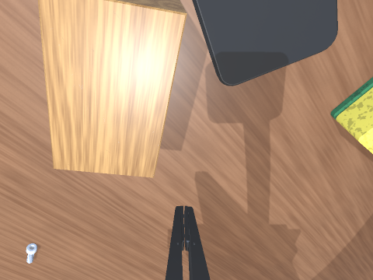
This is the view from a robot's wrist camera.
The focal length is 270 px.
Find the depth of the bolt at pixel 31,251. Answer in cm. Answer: 24.3 centimetres
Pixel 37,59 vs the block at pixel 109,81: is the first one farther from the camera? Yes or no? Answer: yes
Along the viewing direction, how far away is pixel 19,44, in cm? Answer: 14.5 centimetres
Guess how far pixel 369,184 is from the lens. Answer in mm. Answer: 249 millimetres
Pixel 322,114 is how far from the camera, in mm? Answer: 197 millimetres
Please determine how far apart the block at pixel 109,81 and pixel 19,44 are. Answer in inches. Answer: 3.5 inches
